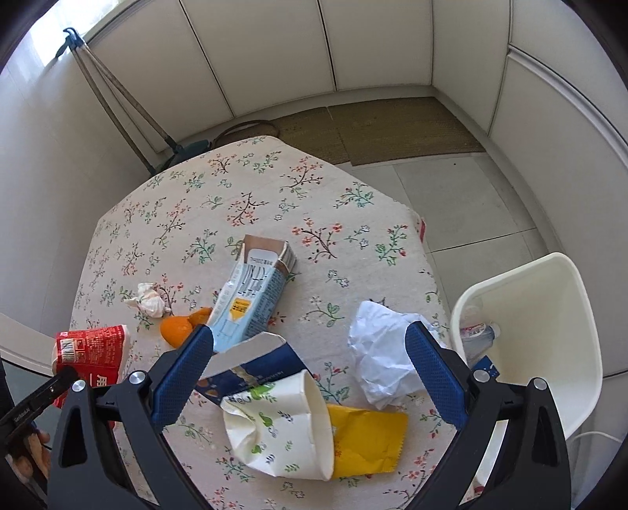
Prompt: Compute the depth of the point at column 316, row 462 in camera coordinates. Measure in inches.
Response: 4.6

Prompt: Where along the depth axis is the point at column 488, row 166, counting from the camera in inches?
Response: 22.5

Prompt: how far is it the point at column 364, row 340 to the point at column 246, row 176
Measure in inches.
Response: 10.9

